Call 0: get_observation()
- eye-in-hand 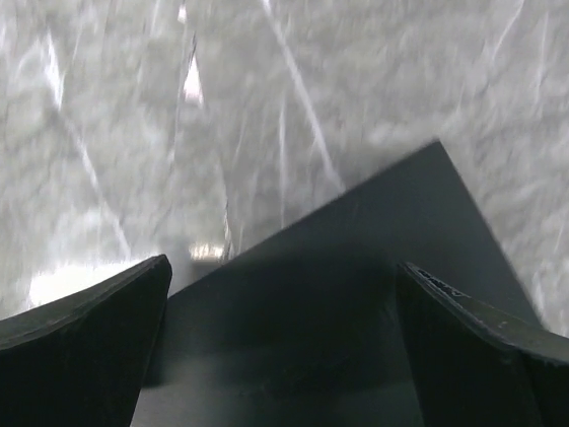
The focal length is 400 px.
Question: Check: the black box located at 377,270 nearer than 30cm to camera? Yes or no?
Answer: Yes.

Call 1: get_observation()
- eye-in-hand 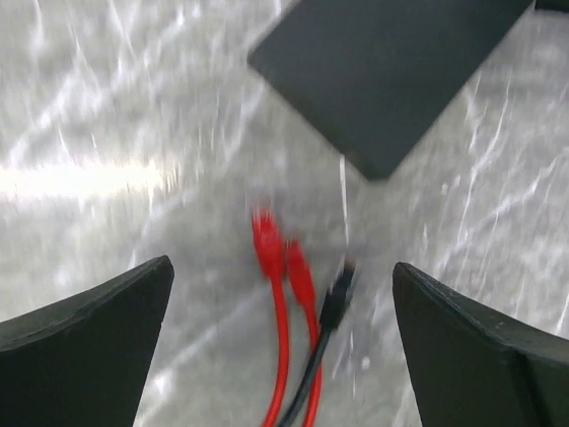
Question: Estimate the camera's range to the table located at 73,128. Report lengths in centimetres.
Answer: Roughly 20.5cm.

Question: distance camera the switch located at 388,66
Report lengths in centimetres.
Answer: Roughly 21.5cm.

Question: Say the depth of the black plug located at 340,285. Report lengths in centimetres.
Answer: Roughly 22.2cm.

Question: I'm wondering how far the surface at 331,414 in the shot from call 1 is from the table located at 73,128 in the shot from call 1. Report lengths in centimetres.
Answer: Roughly 21.9cm.

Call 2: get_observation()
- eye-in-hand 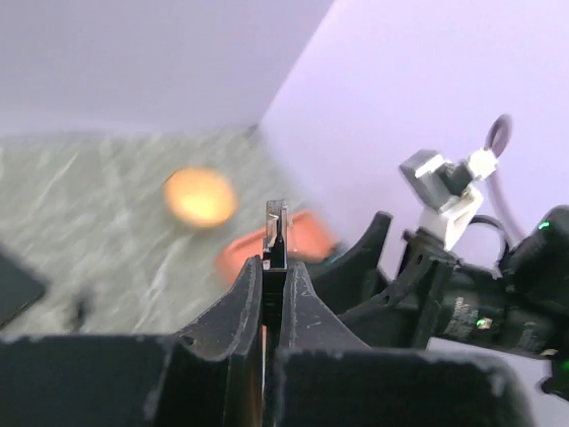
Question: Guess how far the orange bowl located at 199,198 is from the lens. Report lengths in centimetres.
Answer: Roughly 62.4cm.

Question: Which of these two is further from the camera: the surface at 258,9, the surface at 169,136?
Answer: The surface at 169,136.

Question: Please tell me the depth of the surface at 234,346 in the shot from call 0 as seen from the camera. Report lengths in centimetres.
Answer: Roughly 17.1cm.

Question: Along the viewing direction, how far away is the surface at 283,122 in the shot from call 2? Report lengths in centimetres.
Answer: Roughly 88.5cm.

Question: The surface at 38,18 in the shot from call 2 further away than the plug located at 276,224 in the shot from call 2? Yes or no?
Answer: Yes.

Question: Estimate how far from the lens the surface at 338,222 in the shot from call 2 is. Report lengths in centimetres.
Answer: Roughly 84.9cm.

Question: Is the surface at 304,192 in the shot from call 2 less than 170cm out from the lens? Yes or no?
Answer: Yes.

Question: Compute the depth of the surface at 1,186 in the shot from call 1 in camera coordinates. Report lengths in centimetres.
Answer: Roughly 19.9cm.

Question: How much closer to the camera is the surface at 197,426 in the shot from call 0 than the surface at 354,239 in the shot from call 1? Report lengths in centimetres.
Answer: 7.1cm.

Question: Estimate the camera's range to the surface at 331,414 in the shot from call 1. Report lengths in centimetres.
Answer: Roughly 24.1cm.

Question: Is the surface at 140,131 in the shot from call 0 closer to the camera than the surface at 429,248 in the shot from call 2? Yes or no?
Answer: Yes.

